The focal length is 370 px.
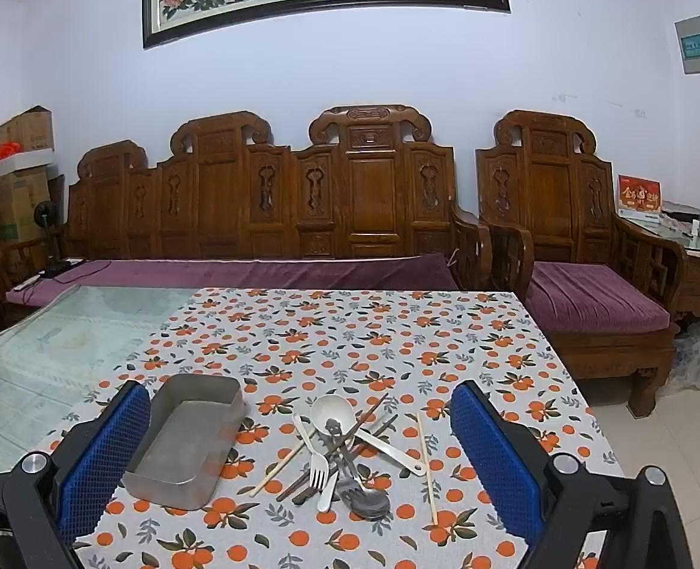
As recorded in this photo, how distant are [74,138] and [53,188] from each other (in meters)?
0.36

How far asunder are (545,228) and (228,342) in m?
1.39

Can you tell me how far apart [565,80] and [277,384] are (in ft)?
5.73

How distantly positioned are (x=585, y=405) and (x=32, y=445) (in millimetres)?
894

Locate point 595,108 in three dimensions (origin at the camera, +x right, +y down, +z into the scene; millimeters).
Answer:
(1205, -814, 1327)

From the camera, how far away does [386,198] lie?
60.04 inches

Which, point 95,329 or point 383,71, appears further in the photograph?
point 383,71

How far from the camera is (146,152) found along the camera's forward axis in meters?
1.64

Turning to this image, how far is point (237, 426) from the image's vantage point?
0.47 meters

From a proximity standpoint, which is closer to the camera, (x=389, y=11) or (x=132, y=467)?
(x=132, y=467)

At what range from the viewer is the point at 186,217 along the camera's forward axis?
163.5cm

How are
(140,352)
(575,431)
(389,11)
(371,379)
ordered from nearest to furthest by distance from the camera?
(575,431) → (371,379) → (140,352) → (389,11)

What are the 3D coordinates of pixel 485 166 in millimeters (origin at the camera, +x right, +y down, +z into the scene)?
(597, -501, 1465)

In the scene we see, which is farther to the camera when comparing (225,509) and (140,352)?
(140,352)

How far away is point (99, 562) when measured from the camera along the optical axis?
0.790 feet

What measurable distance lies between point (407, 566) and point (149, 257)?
181.9 cm

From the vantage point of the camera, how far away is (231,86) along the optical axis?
1495 millimetres

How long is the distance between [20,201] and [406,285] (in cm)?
207.4

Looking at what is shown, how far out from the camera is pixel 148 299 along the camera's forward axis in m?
0.92

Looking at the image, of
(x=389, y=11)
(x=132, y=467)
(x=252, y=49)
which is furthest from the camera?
(x=252, y=49)

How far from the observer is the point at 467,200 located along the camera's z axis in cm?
156.5

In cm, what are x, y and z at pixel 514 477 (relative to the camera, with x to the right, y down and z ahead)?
(4.2, 4.7, 7.6)

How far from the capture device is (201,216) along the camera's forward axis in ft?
5.33
